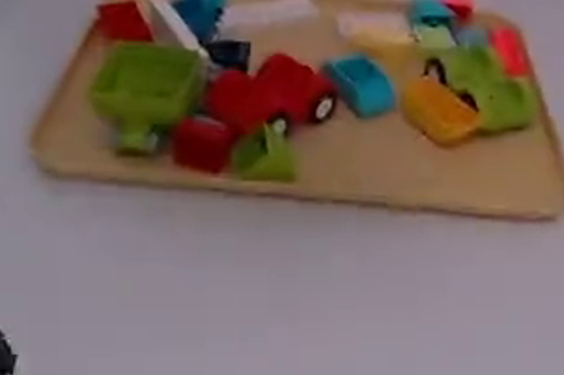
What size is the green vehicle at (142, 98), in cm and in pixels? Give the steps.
True span ≈ 8.2 cm
Edges: (118, 147), (169, 46)
Span in the image = √((169 − 118)² + (147 − 46)²) = 113 px
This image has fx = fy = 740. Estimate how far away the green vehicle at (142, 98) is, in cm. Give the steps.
Distance = focal length × true span / span in the image = 740 × 8.2 / 113 = 53.7 cm
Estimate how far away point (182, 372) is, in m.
0.38
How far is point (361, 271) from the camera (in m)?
0.45
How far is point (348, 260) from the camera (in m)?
0.46
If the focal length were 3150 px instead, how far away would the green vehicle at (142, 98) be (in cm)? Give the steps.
Distance = focal length × true span / span in the image = 3150 × 8.2 / 113 = 228.6 cm
